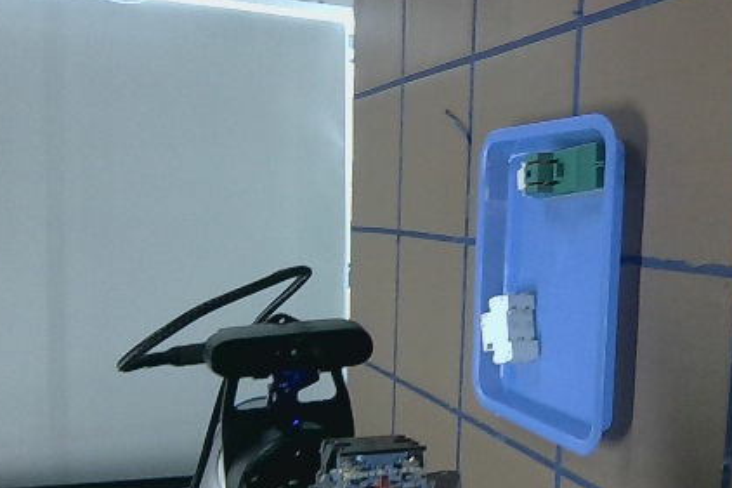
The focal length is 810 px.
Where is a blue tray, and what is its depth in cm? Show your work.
Pixel: (550, 247)
Edges: (541, 435), (554, 122)
Apparent span = √((554 - 541)² + (435 - 122)²) = 313 px
Physical span ≈ 33.2 cm
Distance = focal length × physical span / apparent span = 810 × 33.2 / 313 = 85.9 cm
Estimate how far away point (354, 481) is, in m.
0.337
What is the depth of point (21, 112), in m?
2.055
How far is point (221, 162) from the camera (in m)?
2.250
